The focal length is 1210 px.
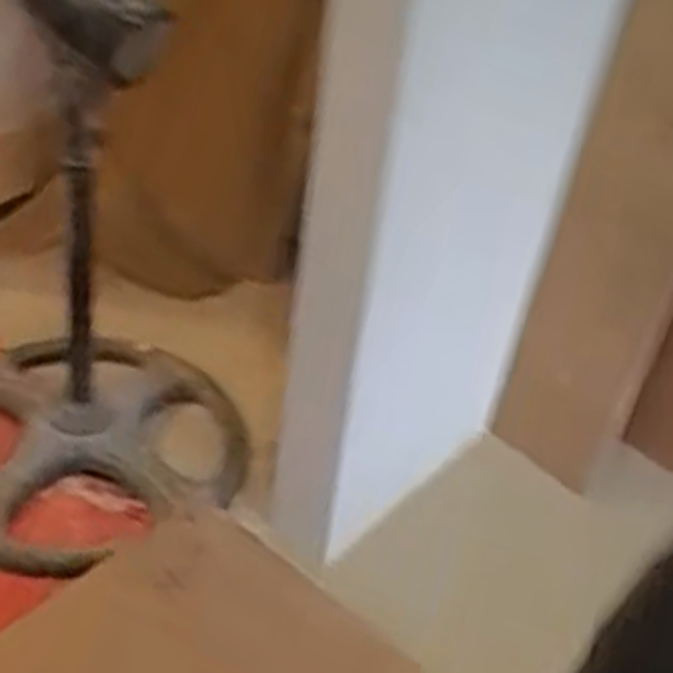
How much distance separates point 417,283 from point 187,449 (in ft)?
1.40

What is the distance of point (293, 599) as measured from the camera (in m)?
1.50

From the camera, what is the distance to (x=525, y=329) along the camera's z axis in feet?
5.79

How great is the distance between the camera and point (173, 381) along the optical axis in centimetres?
185.8

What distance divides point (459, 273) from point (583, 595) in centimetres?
52.6

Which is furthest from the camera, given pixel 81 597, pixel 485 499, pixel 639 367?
pixel 485 499

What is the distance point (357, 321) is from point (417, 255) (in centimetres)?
16.1

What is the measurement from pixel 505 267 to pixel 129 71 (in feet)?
2.07

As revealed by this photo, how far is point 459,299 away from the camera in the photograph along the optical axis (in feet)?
5.81

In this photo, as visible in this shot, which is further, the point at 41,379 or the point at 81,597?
the point at 41,379

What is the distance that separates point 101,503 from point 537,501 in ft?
2.13

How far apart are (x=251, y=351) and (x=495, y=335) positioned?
0.41m

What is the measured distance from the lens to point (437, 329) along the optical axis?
5.939 ft

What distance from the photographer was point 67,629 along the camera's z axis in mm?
1505

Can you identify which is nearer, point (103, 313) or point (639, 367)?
point (639, 367)

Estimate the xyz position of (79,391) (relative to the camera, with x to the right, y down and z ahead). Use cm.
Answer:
(-36.5, 7.7, 175.1)

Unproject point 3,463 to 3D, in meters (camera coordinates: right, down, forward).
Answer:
(-0.474, 0.180, 1.765)

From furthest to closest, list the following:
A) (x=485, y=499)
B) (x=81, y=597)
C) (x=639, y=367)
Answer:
(x=485, y=499), (x=639, y=367), (x=81, y=597)

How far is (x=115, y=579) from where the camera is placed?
156.2 centimetres

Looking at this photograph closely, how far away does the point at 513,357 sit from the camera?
1.79 meters

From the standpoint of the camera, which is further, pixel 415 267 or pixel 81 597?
pixel 415 267

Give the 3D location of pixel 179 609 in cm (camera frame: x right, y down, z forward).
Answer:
(-18.9, 33.0, 150.2)

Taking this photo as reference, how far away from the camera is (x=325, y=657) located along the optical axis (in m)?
1.45
